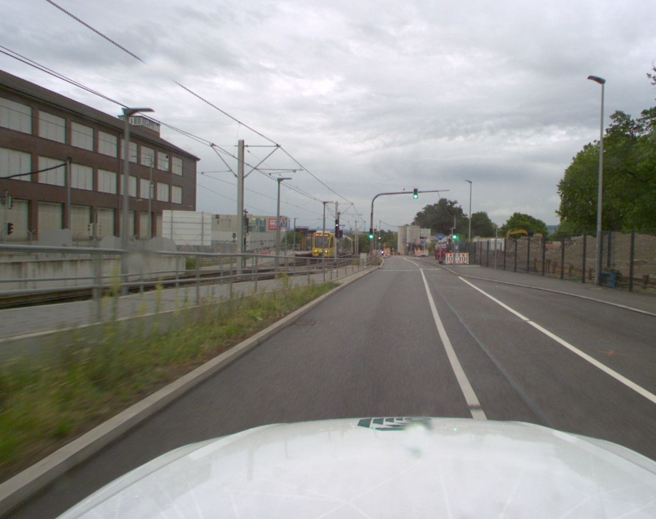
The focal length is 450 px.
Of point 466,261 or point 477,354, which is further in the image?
point 466,261

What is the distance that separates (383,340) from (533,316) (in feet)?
13.0

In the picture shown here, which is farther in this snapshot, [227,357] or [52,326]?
[227,357]

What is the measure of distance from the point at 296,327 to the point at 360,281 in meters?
12.1

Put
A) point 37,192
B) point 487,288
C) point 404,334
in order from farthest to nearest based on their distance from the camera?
point 37,192 > point 487,288 > point 404,334

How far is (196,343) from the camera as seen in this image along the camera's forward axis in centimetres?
667

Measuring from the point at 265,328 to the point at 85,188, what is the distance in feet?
174

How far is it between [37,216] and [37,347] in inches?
1973

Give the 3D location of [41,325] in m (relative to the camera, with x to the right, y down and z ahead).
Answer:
(-3.18, 0.72, 5.62)

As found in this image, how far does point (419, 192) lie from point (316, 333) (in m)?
34.2

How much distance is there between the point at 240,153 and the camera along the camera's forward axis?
25.0 metres

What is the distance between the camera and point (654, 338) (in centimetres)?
672

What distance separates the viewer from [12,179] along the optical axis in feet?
147

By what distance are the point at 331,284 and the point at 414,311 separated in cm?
704

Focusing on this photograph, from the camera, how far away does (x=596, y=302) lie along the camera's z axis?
11381 millimetres

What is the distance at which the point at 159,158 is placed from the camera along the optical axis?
223ft

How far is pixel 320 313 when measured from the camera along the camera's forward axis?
10750 mm

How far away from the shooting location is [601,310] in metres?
9.89

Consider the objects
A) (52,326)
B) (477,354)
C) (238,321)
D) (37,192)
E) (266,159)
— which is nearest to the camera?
(52,326)

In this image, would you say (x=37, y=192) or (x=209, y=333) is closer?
(x=209, y=333)

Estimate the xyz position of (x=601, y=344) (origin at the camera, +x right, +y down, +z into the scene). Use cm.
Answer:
(425, 131, 648)

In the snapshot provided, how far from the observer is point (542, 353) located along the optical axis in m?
6.08

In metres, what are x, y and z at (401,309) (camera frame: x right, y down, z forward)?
(1.85, 1.20, 10.74)
